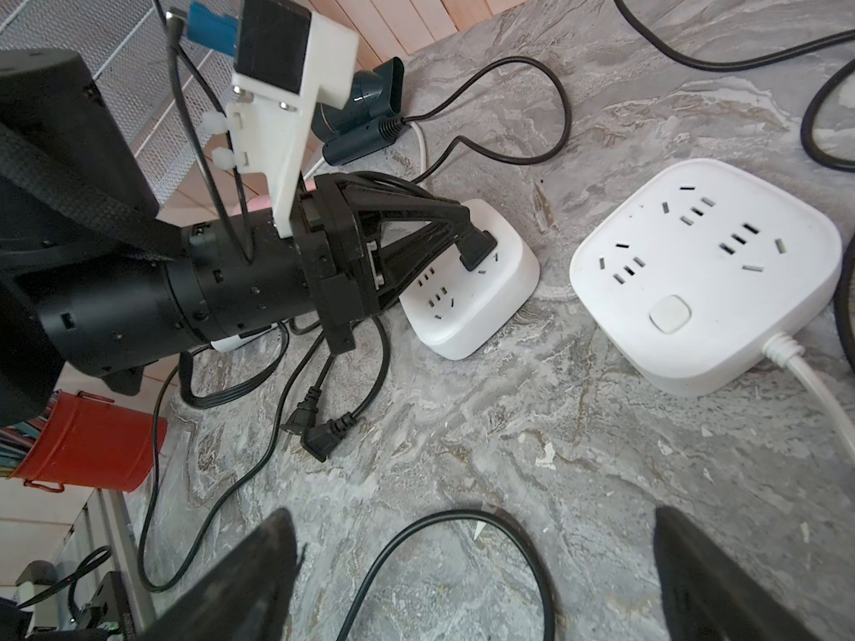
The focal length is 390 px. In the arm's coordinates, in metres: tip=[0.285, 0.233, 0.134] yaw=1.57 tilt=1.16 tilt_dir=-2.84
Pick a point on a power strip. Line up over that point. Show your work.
Power strip: at (459, 305)
Going straight down, the gripper lands at: (631, 563)
Error right in the picture ≈ -0.074 m
Error up in the picture ≈ 0.139 m
Picture right, in the arm's axes = (cos(yaw), sin(yaw)) = (cos(1.57), sin(1.57)) = (0.001, 1.000)
Picture up, in the arm's axes = (-sin(yaw), cos(yaw)) = (-1.000, 0.001)
Move = error right × picture right + error up × picture up = -0.074 × (0.001, 1.000) + 0.139 × (-1.000, 0.001) = (-0.139, -0.074) m
Goal = tip + move = (0.285, 0.233) + (-0.139, -0.074) = (0.146, 0.159) m
Length of the move = √((-0.139)² + (-0.074)²) = 0.157 m
Already lined up (within 0.02 m)? 0.157 ≥ 0.02, so no
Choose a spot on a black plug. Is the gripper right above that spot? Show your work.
Black plug: at (321, 437)
Going straight down, the gripper lands at: (631, 563)
Error right in the picture ≈ -0.215 m
Error up in the picture ≈ 0.084 m
Picture right, in the arm's axes = (cos(yaw), sin(yaw)) = (cos(1.57), sin(1.57)) = (0.001, 1.000)
Picture up, in the arm's axes = (-sin(yaw), cos(yaw)) = (-1.000, 0.001)
Move = error right × picture right + error up × picture up = -0.215 × (0.001, 1.000) + 0.084 × (-1.000, 0.001) = (-0.084, -0.215) m
Goal = tip + move = (0.285, 0.233) + (-0.084, -0.215) = (0.201, 0.018) m
Length of the move = √((-0.084)² + (-0.215)²) = 0.231 m
Lined up (within 0.02 m)? 0.231 ≥ 0.02, so no
